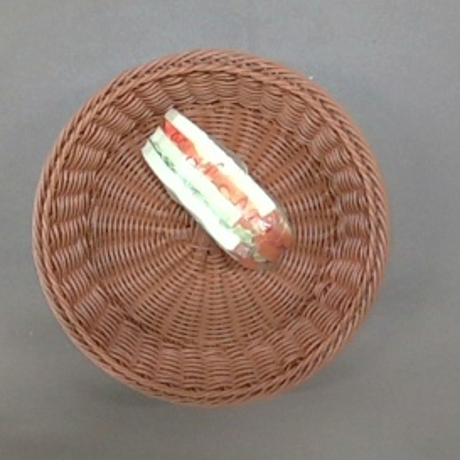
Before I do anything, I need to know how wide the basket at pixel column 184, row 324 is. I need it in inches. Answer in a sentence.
Measured across, the basket at pixel column 184, row 324 comes to 11.5 inches.
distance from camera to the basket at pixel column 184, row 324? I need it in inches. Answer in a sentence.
The camera's distance to the basket at pixel column 184, row 324 comes out to 23.4 inches.
